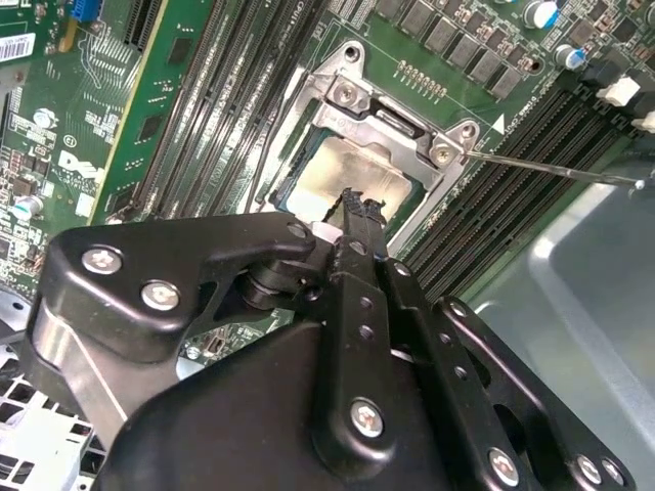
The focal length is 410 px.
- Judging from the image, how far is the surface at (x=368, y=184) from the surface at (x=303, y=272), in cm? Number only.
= 7.2
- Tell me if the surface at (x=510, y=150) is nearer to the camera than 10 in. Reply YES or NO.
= YES
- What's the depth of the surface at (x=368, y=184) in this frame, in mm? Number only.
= 169
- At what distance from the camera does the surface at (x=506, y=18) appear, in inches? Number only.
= 5.6
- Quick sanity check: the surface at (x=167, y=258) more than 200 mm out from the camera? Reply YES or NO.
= NO
